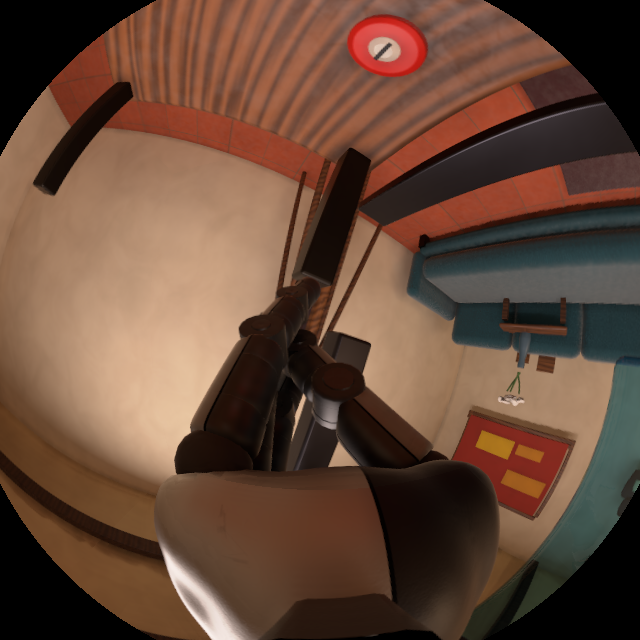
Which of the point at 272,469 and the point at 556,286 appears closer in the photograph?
the point at 272,469

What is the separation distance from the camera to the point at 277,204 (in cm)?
148.0

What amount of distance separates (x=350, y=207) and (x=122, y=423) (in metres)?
1.953

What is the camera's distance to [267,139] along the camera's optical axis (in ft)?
3.600

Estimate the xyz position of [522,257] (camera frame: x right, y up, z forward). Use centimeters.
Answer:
(125.0, 38.6, 88.0)

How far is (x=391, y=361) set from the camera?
1.993 meters

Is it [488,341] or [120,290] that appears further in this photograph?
[488,341]

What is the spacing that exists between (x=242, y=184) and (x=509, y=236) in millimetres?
1950

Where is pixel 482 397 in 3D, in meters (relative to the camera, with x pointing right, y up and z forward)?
(2.085, -0.994, 2.107)

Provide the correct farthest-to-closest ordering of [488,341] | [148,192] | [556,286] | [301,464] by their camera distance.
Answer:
1. [488,341]
2. [148,192]
3. [556,286]
4. [301,464]

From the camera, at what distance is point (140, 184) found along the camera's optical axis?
1.005 m

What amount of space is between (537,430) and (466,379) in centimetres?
126.9

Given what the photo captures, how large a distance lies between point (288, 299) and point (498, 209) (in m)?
1.691

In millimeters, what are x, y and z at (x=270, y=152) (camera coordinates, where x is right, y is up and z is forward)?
(-364, 1231, 1230)

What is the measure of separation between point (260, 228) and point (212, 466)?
1.623 metres

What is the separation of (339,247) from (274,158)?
151.6 cm

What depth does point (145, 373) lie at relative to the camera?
1129mm

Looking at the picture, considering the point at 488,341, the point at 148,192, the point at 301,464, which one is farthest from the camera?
the point at 488,341

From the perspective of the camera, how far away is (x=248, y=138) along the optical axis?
3.605 feet

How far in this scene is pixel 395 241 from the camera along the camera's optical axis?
6.476 feet

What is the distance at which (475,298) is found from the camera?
5.351ft

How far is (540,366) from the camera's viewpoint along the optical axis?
1133mm

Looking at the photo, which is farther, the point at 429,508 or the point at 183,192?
the point at 183,192
